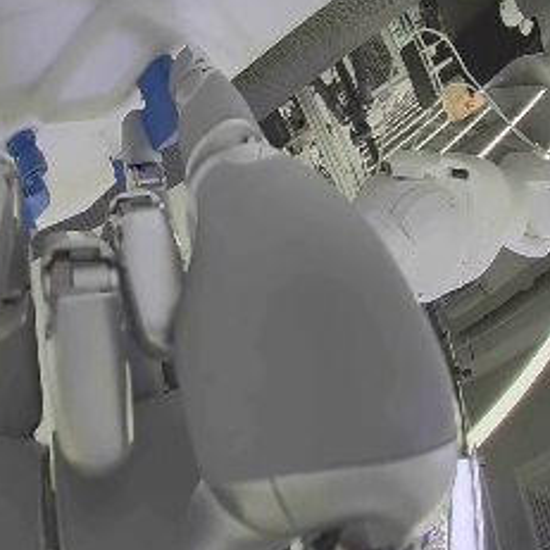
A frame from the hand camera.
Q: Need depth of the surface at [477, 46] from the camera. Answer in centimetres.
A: About 266.1 cm
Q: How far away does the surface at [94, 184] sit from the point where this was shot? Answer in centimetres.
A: About 23.2 cm
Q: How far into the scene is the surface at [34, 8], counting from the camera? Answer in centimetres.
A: About 5.1 cm
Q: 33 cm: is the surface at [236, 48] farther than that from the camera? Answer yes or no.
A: No
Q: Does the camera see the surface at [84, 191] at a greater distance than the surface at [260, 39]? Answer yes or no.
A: Yes
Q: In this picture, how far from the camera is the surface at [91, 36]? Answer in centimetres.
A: About 7.6 cm
